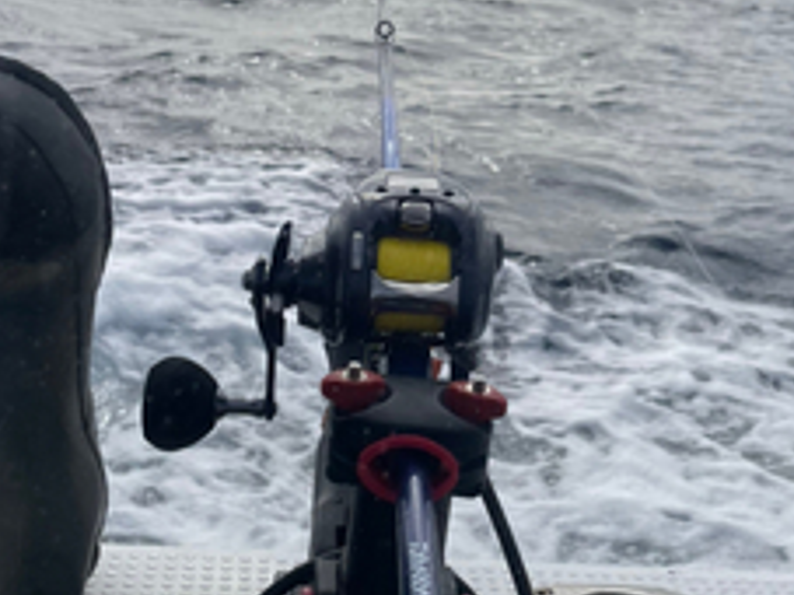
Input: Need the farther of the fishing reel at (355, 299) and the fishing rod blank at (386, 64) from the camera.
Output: The fishing rod blank
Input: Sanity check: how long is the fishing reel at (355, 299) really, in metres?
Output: 0.19m
